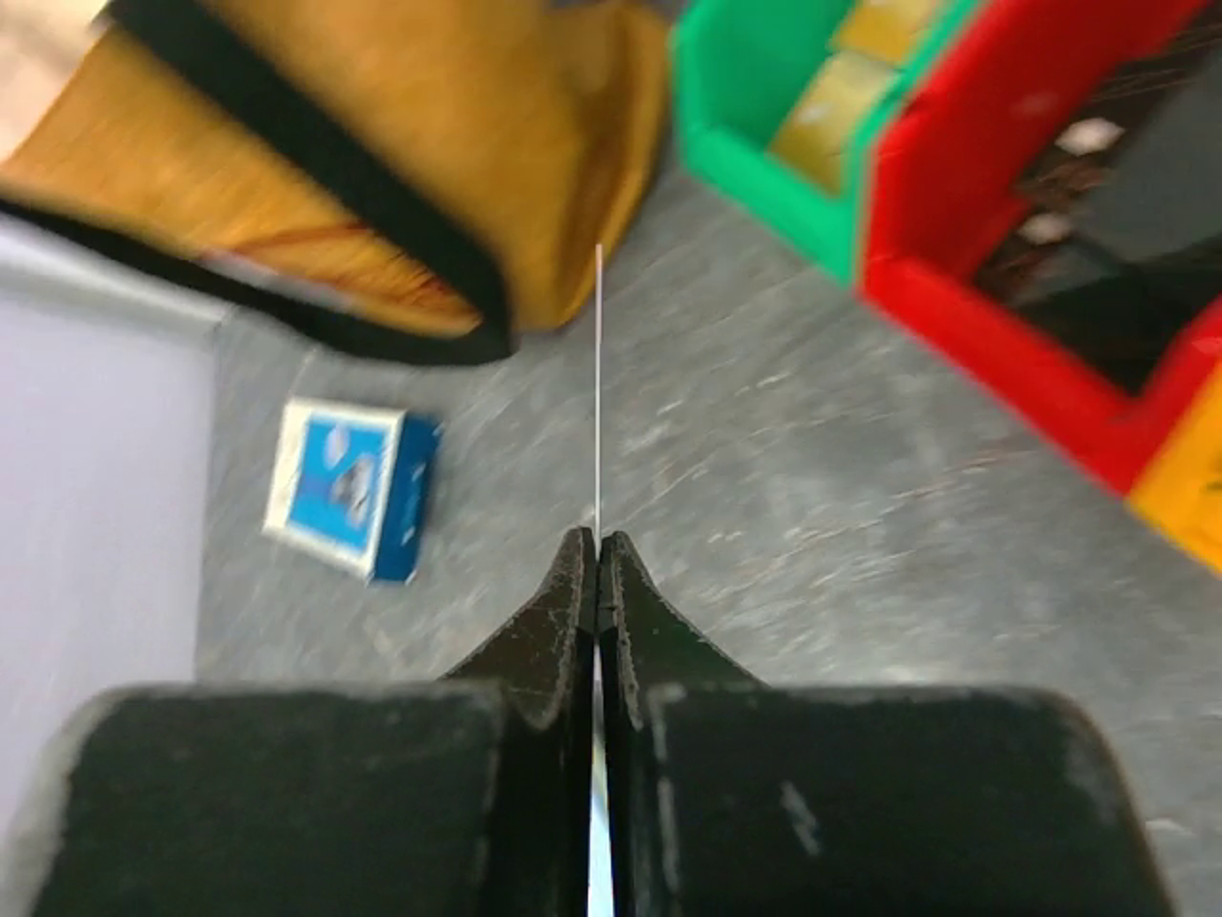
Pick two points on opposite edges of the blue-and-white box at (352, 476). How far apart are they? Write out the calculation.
Physical size ~ 11.4 cm
Endpoints: (337, 564), (365, 408)
Size in the image = sqrt((365 - 337)**2 + (564 - 408)**2) = 158 px
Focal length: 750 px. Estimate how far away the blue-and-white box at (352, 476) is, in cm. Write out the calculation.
Depth = focal length * physical size / size in the image = 750 * 11.4 / 158 = 54.1 cm
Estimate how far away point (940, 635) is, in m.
0.28
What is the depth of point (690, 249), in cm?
39.6
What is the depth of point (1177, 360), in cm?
18.6
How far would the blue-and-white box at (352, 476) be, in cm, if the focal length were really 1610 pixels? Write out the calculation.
Depth = focal length * physical size / size in the image = 1610 * 11.4 / 158 = 116.2 cm
